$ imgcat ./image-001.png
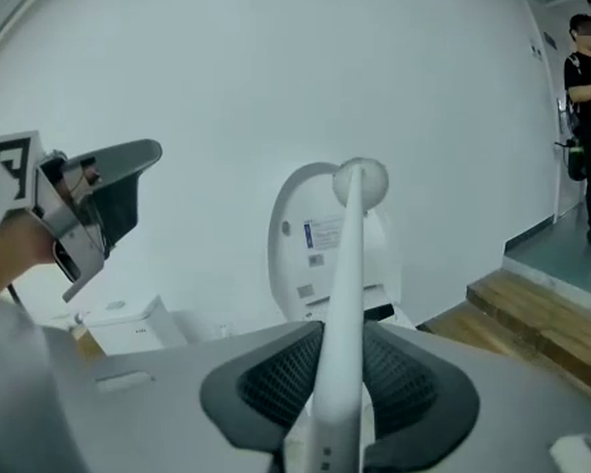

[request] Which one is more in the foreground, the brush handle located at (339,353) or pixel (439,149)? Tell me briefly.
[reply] The brush handle located at (339,353).
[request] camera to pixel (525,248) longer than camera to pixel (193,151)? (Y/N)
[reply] Y.
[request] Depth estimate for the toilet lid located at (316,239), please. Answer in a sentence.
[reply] That's 0.647 meters.
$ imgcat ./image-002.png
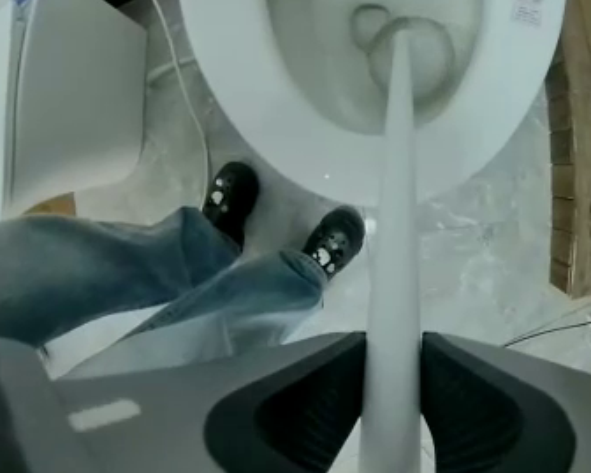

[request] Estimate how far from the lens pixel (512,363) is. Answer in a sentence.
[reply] It's about 0.061 meters away.
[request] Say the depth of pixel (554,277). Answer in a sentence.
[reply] I'd estimate 0.479 meters.
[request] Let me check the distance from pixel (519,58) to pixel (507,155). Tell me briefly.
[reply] Roughly 0.482 meters in a straight line.
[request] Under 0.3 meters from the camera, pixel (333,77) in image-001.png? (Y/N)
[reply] N.
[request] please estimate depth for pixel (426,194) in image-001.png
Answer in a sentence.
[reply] Its depth is about 0.702 meters.
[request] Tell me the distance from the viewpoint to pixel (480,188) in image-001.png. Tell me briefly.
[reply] 0.705 meters, roughly.
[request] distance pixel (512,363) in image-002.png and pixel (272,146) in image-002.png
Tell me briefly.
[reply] Roughly 0.195 meters.
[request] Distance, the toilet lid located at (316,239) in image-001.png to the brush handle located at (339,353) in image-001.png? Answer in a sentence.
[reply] I'd say 0.552 meters.
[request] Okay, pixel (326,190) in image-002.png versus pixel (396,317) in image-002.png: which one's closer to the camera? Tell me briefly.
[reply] Should be pixel (396,317) in image-002.png.
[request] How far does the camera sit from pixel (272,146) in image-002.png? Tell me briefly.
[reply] Maybe 0.199 meters.
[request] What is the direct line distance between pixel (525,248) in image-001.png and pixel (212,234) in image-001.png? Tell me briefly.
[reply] About 1.794 meters apart.
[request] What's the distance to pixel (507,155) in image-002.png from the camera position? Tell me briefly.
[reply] 0.470 meters or so.
